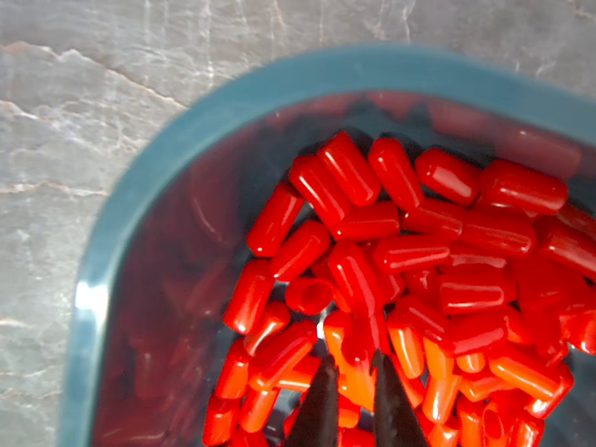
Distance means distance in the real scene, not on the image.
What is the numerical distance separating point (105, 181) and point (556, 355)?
0.580 ft

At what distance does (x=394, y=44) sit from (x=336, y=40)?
0.02 meters

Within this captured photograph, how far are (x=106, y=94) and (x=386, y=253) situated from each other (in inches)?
4.11

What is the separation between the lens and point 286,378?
0.12 metres

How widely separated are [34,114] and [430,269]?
0.468ft

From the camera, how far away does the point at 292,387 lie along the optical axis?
0.402 ft

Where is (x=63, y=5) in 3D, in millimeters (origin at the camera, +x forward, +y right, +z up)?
(105, -71, 64)

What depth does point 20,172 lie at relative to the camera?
124mm

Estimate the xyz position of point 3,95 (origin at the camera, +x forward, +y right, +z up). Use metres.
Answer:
(0.117, -0.094, 0.040)

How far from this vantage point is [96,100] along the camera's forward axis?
113 mm

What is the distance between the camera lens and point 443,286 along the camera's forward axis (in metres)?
0.10

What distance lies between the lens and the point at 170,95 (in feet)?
0.36

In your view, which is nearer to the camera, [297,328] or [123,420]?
[123,420]

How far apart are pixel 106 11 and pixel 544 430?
216 millimetres

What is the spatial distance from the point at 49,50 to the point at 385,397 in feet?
0.46

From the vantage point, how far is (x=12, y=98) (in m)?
0.12

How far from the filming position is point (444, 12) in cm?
8.7

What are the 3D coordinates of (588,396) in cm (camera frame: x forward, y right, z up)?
(10.6, 11.5, -6.4)

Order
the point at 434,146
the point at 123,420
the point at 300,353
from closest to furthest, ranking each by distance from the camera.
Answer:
the point at 123,420, the point at 434,146, the point at 300,353

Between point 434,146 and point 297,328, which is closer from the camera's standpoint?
point 434,146

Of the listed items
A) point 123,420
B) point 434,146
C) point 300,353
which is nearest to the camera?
point 123,420

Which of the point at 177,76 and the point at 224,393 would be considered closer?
the point at 177,76

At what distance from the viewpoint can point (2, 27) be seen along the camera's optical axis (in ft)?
0.36
